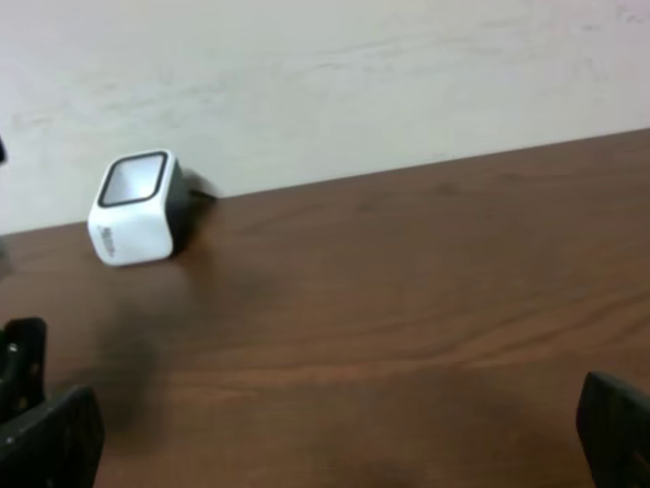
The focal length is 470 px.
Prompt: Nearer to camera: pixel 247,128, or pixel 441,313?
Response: pixel 441,313

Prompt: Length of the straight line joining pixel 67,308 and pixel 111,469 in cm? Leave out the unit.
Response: 22.4

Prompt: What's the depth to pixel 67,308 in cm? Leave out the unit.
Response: 46.5

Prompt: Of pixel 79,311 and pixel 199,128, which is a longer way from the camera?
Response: pixel 199,128

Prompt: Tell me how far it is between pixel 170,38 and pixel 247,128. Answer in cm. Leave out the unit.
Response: 12.8

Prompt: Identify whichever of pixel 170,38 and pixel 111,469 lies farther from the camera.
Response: pixel 170,38

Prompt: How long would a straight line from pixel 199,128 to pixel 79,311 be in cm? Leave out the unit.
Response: 25.3

